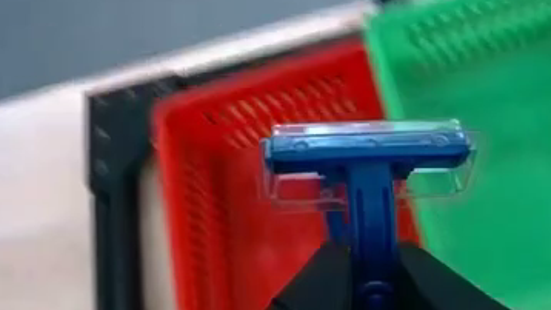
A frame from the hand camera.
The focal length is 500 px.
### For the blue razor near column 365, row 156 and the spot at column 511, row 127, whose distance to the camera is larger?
The spot at column 511, row 127

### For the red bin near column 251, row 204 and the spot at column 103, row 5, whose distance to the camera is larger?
The spot at column 103, row 5

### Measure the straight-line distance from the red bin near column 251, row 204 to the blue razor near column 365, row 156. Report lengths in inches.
7.4in

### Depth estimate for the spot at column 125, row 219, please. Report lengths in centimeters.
29.0cm

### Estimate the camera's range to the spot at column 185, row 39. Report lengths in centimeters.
141.8cm

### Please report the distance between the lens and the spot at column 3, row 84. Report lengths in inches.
62.7in

